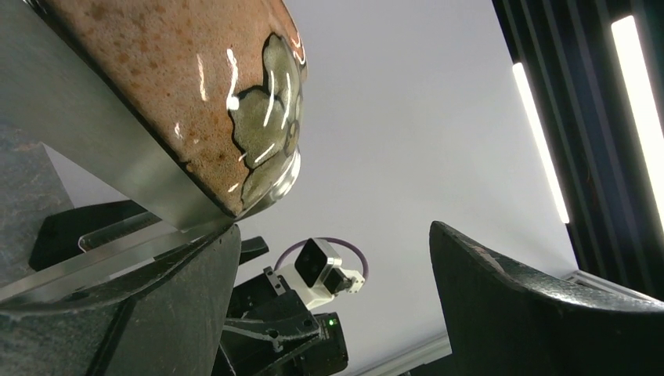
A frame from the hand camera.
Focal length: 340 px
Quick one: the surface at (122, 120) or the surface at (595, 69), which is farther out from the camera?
surface at (595, 69)
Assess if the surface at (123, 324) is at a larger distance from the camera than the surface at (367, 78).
nope
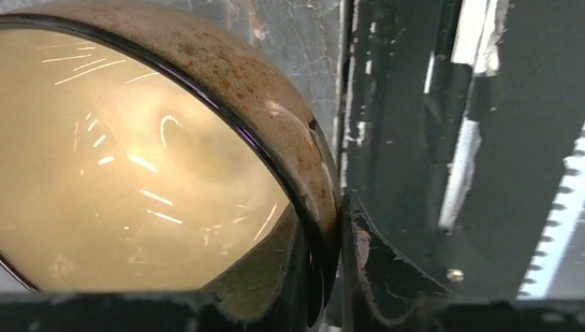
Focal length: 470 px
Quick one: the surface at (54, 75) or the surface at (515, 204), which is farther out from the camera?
surface at (515, 204)
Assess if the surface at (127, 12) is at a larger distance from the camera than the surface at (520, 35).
nope
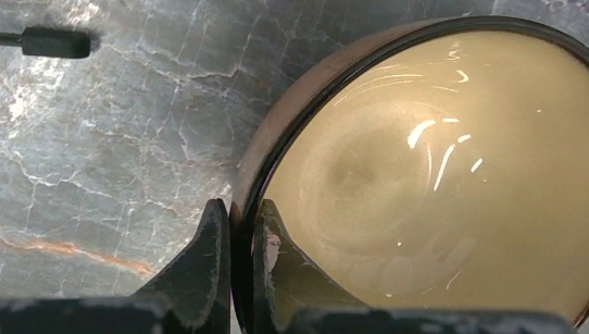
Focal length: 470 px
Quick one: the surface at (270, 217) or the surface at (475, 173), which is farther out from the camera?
surface at (475, 173)
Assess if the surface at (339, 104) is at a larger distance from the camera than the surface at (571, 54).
yep
